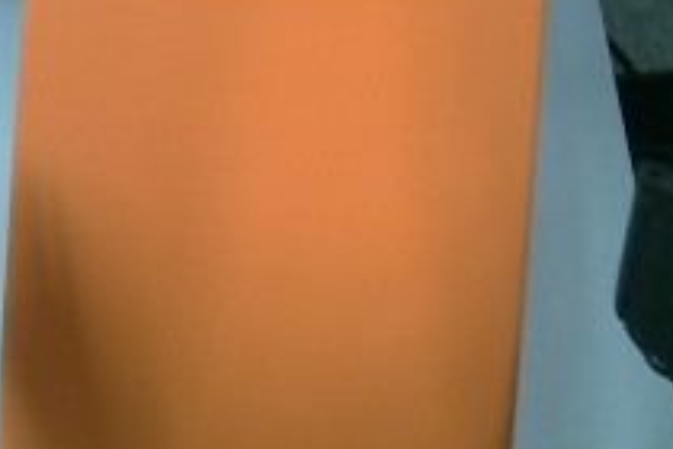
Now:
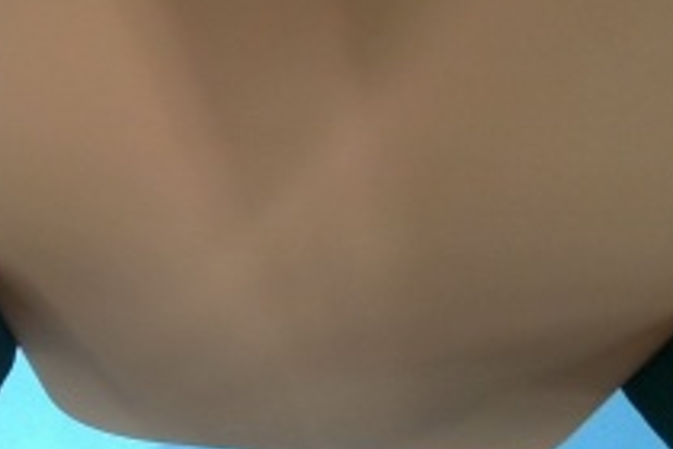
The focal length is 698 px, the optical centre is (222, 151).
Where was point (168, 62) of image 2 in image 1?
[117, 170]
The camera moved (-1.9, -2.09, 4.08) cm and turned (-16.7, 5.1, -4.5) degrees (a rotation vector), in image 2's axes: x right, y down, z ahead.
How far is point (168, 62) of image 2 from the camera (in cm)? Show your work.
In image 1: (117, 170)
Lens distortion: small
Corrected for the turn = (117, 170) rotated by (16.7, -5.1, 4.5) degrees = (54, -51)
Shift in x = 54 - 168 = -114 px
Pixels from centre = 54 - 222 = -168 px
Depth = (focal length * move right - pixels from centre * move ahead) / shift = (698 * (-1.9) - (-168) * 4.08) / (-114) = (-1326.2 - (-685.44)) / (-114) = -640.76 / (-114) = 5.6 cm
